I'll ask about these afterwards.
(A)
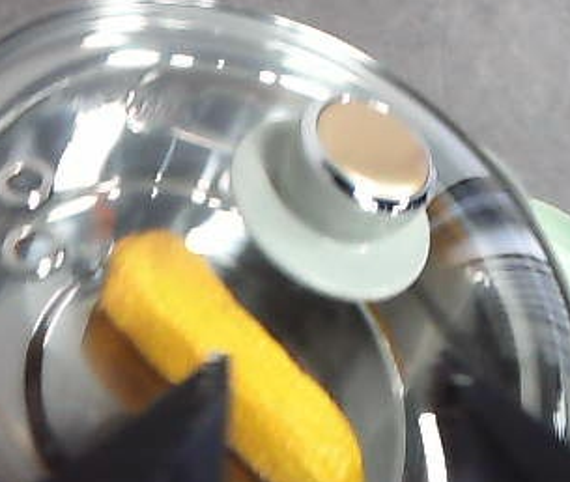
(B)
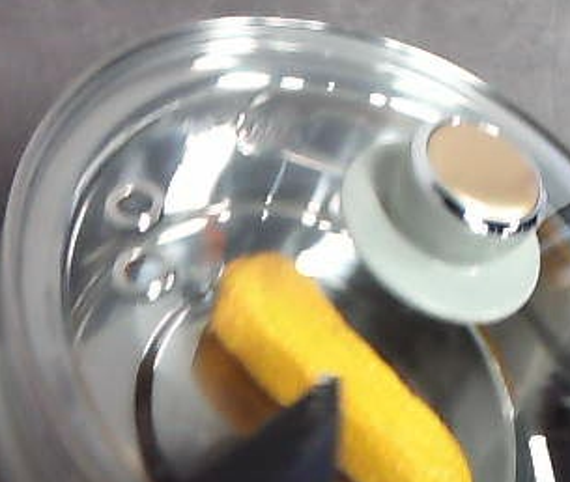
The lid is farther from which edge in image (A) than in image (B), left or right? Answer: right
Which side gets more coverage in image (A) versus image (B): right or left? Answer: right
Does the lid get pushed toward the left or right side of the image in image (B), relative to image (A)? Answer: right
